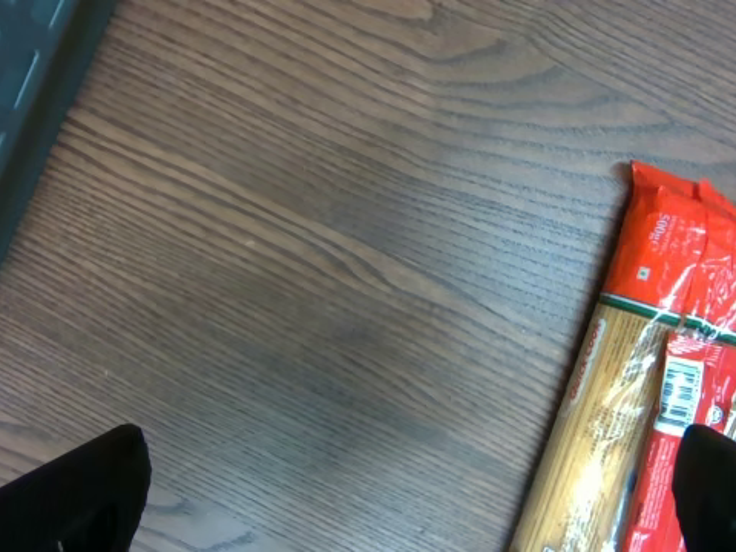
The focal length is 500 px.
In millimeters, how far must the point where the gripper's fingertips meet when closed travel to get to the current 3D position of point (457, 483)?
179

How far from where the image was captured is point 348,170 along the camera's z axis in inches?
9.91

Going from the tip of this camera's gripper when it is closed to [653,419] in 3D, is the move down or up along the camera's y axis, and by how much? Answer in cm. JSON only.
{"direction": "down", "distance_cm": 2.8}

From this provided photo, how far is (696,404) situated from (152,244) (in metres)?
0.27

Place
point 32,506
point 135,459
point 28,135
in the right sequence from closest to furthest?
point 32,506, point 135,459, point 28,135

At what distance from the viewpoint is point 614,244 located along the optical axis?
0.24 metres

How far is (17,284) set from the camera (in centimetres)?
26.9

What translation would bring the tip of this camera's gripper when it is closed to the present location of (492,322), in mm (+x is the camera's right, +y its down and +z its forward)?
(57, -10, 154)

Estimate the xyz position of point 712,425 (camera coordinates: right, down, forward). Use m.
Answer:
(0.147, 0.064, 0.200)

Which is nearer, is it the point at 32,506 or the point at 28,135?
the point at 32,506

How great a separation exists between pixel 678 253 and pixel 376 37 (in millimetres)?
176

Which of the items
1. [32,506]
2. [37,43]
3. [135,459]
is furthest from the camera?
[37,43]

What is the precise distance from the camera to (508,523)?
0.25 metres

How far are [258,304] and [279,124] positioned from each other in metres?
0.09

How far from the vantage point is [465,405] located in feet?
0.82

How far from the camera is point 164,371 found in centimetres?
26.4

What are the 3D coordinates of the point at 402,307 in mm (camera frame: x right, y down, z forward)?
(18, 16, 252)

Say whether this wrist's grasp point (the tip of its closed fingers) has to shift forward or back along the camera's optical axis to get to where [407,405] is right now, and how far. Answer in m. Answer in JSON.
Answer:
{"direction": "forward", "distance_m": 0.159}

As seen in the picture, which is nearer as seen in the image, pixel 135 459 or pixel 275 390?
pixel 135 459

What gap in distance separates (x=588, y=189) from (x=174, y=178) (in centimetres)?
20.9

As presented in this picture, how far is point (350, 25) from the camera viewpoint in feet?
0.82

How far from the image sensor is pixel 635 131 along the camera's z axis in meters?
0.24

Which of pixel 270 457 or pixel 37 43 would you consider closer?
pixel 37 43

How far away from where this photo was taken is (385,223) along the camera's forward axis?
0.824 feet

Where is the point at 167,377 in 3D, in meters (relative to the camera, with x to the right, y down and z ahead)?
(-0.103, 0.053, 0.264)

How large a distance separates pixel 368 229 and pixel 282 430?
0.11 metres

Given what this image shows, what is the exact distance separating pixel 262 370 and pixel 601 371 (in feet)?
0.54
